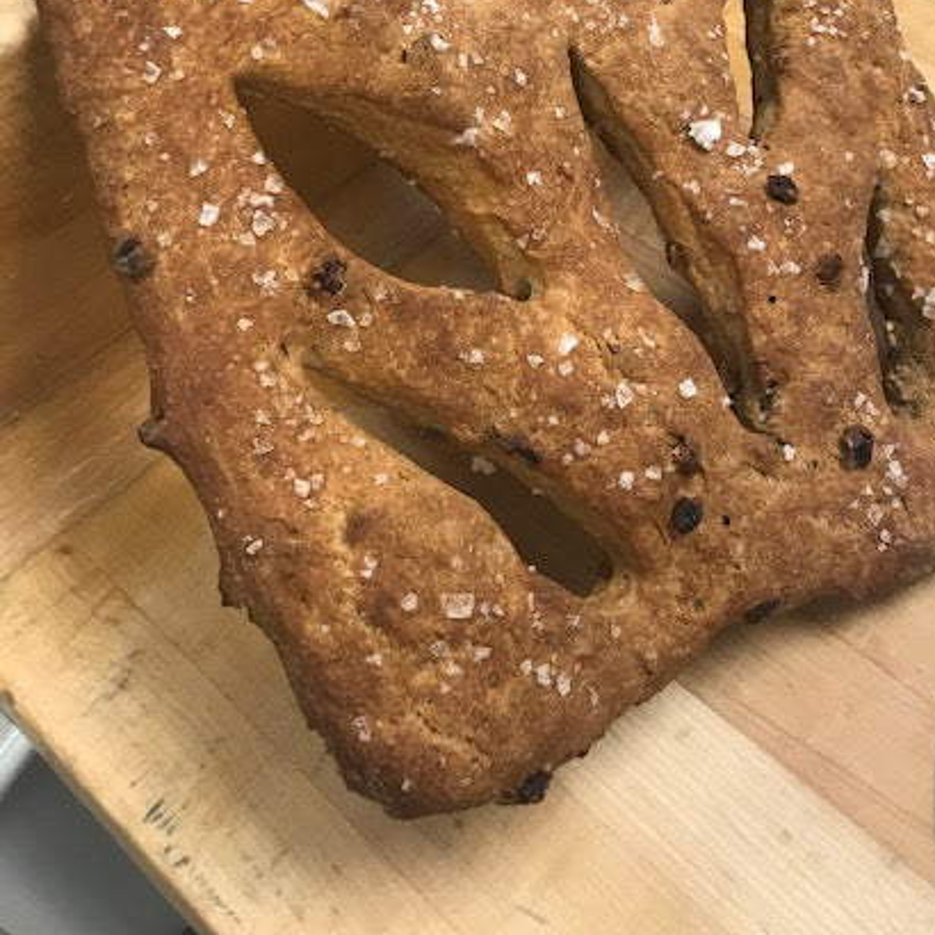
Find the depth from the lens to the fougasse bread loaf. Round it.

roughly 46 cm

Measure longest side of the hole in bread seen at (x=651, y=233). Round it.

roughly 10 cm

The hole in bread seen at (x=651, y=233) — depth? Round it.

roughly 58 cm

